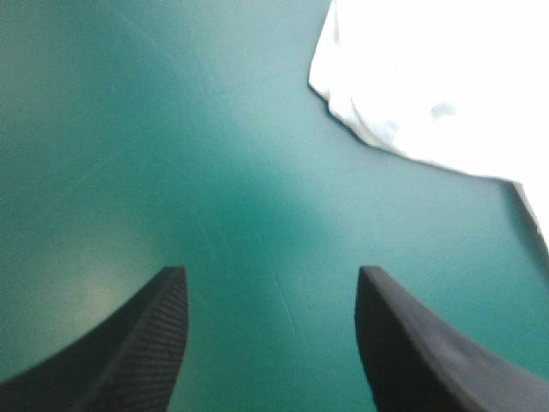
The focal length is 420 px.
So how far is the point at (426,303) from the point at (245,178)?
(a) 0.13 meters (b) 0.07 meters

(a)

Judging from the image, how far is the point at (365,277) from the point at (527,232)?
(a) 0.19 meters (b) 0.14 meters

(a)

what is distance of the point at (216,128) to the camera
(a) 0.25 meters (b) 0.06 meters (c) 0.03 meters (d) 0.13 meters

(a)

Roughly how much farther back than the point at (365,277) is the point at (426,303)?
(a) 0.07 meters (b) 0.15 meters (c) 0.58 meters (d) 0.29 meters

(b)

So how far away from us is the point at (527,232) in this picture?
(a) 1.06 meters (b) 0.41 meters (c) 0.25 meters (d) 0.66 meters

(c)

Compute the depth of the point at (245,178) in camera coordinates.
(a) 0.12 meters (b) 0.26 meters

(b)

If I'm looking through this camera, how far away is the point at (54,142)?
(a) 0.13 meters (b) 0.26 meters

(b)

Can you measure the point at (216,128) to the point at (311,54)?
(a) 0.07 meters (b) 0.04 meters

(a)

